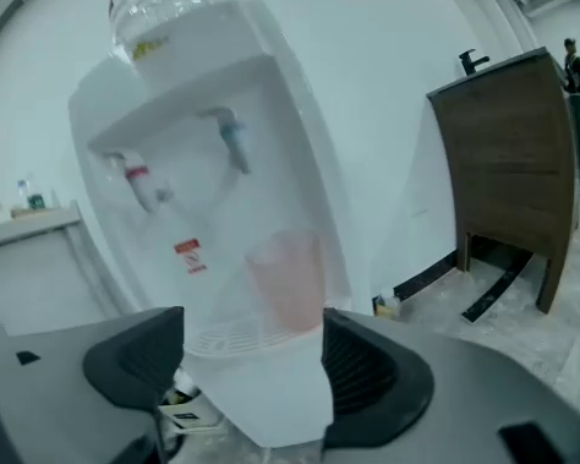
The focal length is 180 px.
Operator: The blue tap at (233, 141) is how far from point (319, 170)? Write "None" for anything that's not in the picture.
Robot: 9.8 centimetres
